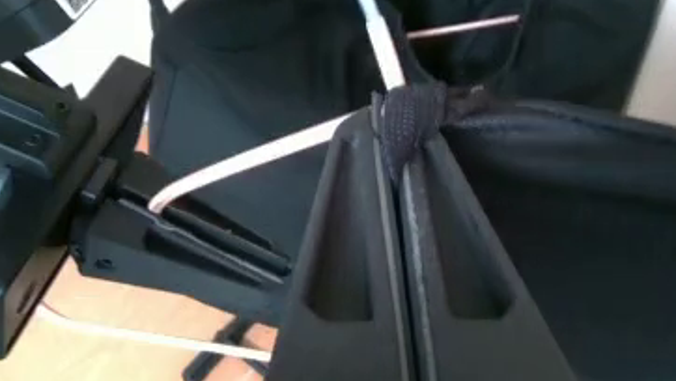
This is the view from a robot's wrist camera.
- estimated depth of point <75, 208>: 22.5 cm.
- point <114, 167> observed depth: 23.4 cm.
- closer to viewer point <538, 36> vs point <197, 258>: Point <197, 258>.
